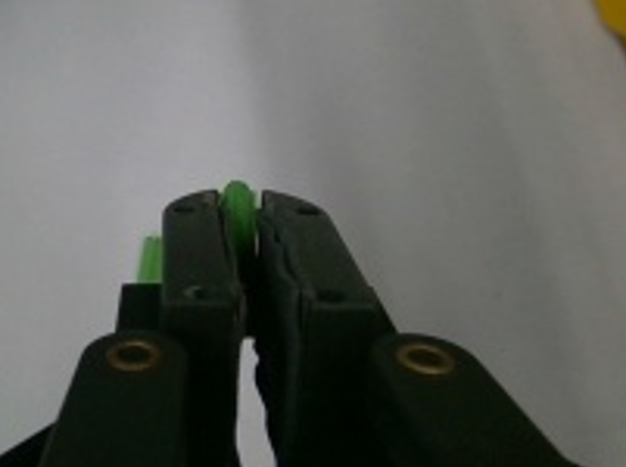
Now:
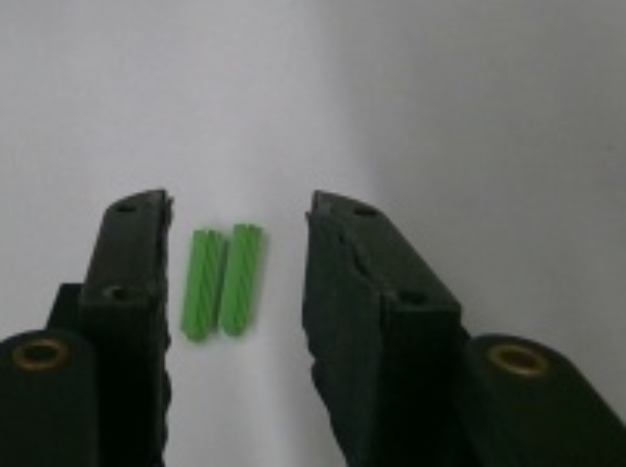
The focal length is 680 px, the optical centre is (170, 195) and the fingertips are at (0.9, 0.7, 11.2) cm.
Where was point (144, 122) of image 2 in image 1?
[114, 137]
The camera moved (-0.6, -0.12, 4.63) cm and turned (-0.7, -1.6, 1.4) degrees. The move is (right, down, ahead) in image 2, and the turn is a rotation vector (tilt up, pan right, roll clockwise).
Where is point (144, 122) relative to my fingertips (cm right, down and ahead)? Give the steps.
In image 1: (114, 137)
Lens distortion: small, but the parallax is too slight for a reliable depth
Depth by eye ≈ 17.3 cm
Right of the camera = (x - centre x) × depth / focal length = (144 - 170) × 17.3 / 680 = -0.7 cm
Down from the camera = (y - centre y) × depth / focal length = (122 - 195) × 17.3 / 680 = -1.9 cm
Offset = (right, down, depth) - fingertips = (-0.7, -1.9, 17.3) - (0.9, 0.7, 11.2) = (-1.6, -2.6, 6.1) cm
Between the fingers? no
